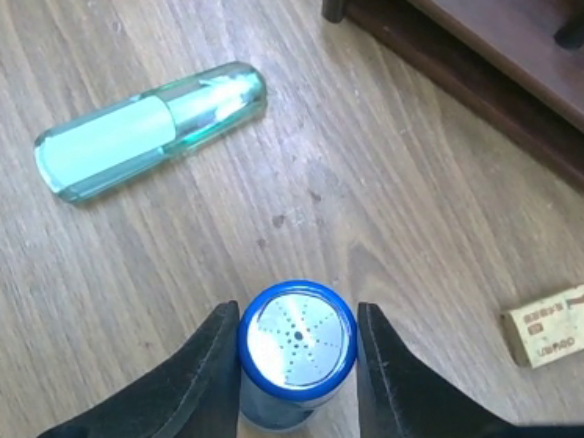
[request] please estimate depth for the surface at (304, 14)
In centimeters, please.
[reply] 24.5 centimeters
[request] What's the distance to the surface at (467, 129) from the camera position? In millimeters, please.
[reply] 239 millimeters
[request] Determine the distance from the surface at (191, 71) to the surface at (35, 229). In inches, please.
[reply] 3.2 inches
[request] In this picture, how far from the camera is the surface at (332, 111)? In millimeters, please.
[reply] 238 millimeters
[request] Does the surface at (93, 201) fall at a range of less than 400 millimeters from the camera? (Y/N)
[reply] Y
